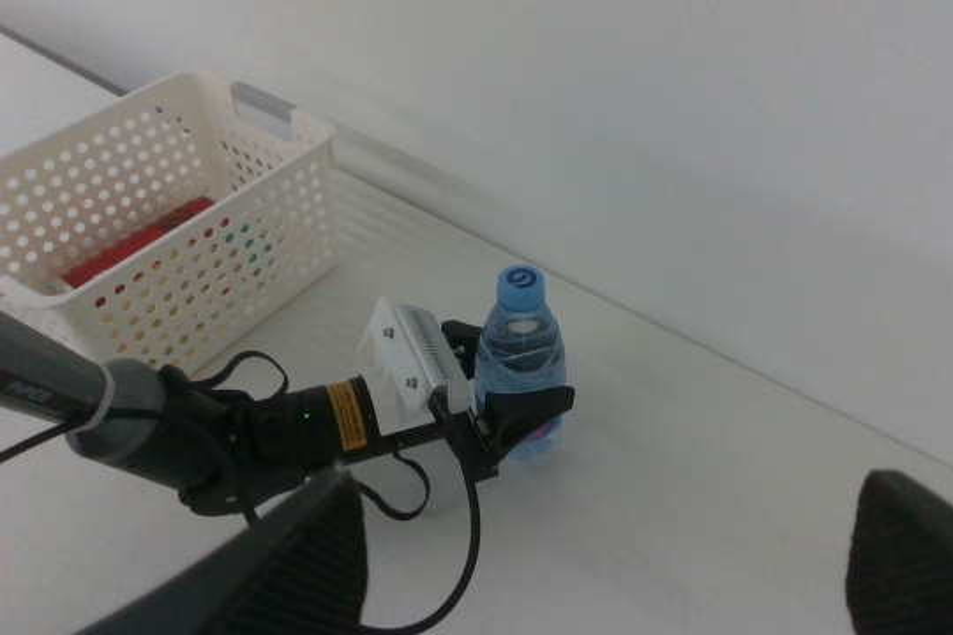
Is the tool tip left of the bottle? Write 1 for yes and 0 for no. Answer: 0
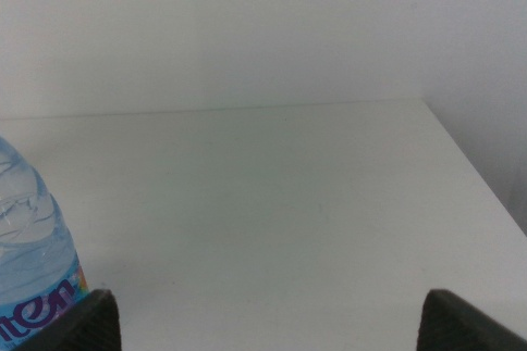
Is the tool tip left of the bottle located at (7, 242)? Write 1 for yes and 0 for no. Answer: 0
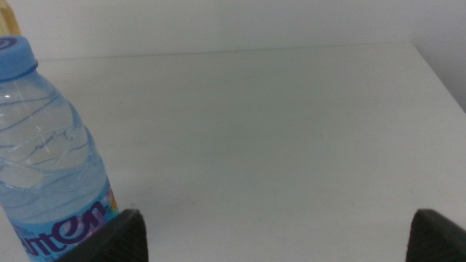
Is the tool tip left of the bottle located at (48, 178)? Write 1 for yes and 0 for no. Answer: 0
